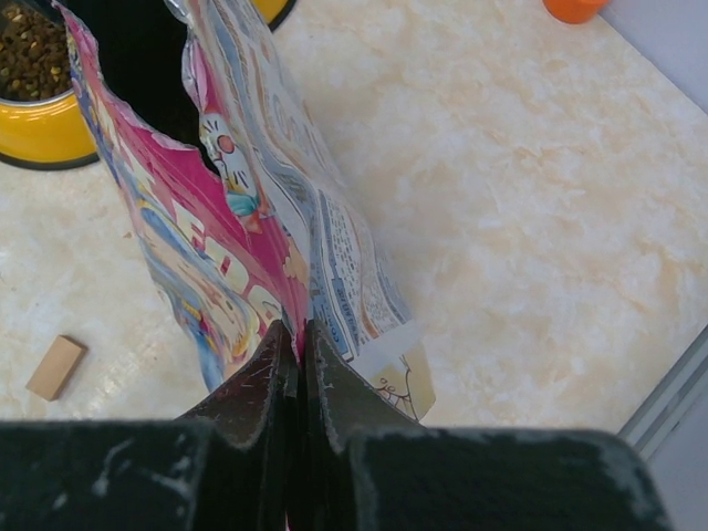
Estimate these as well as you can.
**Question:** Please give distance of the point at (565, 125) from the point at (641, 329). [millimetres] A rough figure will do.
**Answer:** 210 millimeters

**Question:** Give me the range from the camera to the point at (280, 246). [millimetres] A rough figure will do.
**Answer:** 139 millimeters

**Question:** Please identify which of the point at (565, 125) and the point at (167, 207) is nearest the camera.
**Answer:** the point at (167, 207)

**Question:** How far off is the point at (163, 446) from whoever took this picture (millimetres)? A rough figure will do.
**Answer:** 32 millimeters

